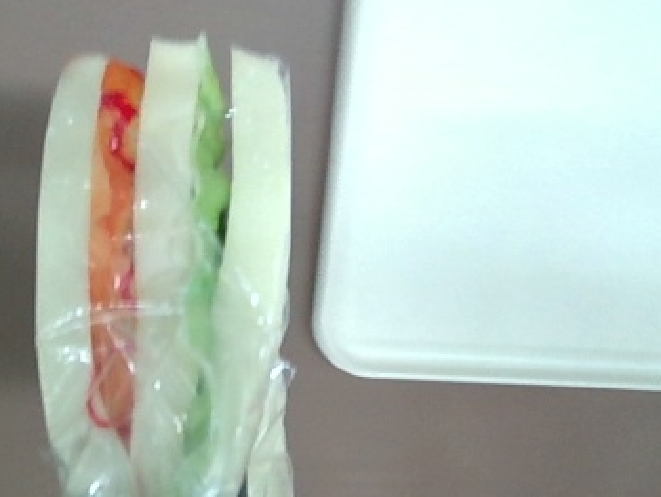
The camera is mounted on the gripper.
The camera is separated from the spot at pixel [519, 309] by 42 cm.
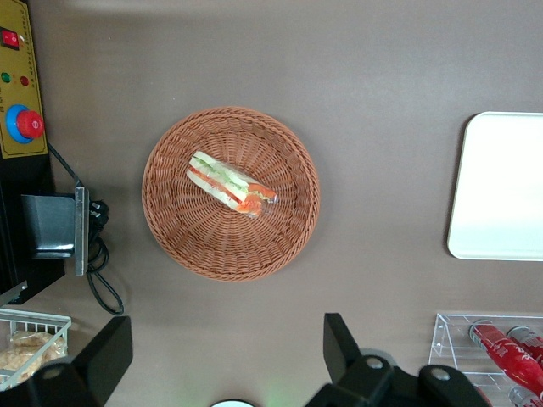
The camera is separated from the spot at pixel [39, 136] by 55 cm.
